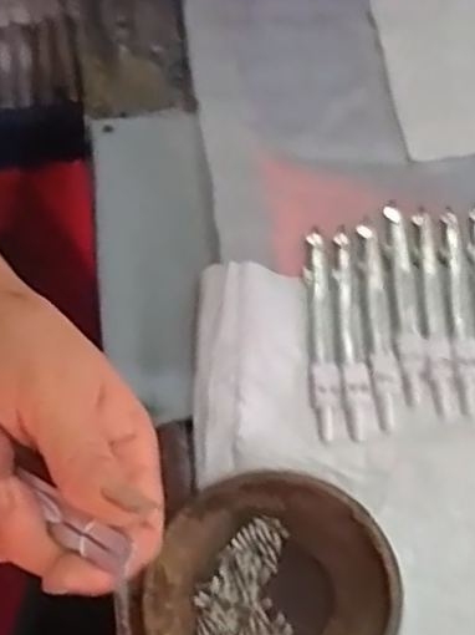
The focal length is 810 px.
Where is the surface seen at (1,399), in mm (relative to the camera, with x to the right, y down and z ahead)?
(-80, 29, 293)

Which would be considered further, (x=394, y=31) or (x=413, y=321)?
(x=394, y=31)

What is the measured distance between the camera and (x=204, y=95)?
0.508 metres

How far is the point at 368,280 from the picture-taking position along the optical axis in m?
0.449

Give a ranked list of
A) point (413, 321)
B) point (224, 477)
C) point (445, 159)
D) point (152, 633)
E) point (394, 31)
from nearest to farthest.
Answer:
point (152, 633), point (224, 477), point (413, 321), point (445, 159), point (394, 31)

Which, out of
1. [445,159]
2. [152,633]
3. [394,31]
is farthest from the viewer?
[394,31]

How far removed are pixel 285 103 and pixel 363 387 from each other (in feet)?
0.661

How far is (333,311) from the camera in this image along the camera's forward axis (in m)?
0.439

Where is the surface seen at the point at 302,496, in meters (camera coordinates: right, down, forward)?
(0.032, 0.086, 0.381)

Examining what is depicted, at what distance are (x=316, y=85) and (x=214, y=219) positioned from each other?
13.3cm

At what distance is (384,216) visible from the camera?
46.9 cm

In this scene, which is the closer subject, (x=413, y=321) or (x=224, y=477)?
(x=224, y=477)

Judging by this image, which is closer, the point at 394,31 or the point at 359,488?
the point at 359,488

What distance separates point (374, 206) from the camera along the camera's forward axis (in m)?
0.475

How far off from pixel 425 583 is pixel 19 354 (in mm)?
210

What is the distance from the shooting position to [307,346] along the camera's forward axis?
16.85 inches

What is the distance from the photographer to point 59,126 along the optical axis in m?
0.670

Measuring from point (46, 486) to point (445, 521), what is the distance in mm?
191

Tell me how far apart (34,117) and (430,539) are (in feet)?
1.535

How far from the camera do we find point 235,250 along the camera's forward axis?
448 mm

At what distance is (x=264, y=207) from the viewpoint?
467 mm

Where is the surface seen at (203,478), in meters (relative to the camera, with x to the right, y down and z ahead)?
(-0.015, 0.080, 0.400)

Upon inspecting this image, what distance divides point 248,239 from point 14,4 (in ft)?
1.310
